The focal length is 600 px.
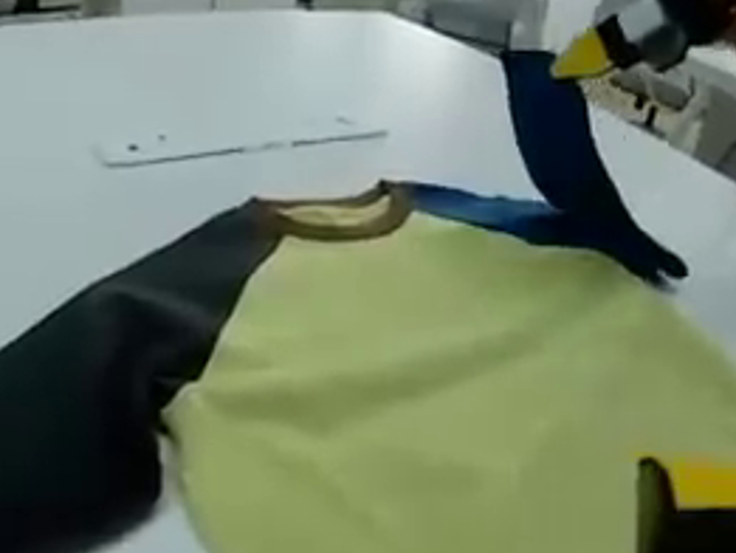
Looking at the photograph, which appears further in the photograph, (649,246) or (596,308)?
(649,246)

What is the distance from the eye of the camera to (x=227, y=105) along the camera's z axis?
2.017 ft

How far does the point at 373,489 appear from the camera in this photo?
25.7 cm

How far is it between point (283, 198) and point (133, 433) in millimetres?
260

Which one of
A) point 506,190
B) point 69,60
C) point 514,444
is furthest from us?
point 69,60

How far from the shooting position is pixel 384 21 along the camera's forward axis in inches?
45.20

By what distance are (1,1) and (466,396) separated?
4.93m

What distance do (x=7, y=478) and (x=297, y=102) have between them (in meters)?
0.53

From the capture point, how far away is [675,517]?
82 millimetres

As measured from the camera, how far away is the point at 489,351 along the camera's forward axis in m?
0.35

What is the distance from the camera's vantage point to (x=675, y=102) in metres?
2.74

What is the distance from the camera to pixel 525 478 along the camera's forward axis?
0.28 metres

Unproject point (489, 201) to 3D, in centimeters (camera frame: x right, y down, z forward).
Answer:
(10.5, -6.3, 50.4)

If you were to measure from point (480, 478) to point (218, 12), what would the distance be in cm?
101.0

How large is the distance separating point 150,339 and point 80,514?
11.0 cm

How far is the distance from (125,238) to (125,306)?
0.09 meters

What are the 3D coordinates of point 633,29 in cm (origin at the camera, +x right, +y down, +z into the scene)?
(17.2, -14.9, 32.7)

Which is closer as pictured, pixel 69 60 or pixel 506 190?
pixel 506 190

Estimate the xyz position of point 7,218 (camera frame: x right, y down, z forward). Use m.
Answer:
(-0.261, -0.038, 0.375)

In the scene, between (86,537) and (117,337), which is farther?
(117,337)

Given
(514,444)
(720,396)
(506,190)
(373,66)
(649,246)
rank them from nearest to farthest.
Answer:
(514,444) < (720,396) < (649,246) < (506,190) < (373,66)

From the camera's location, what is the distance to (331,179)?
51.0 centimetres

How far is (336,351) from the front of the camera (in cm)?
32.4
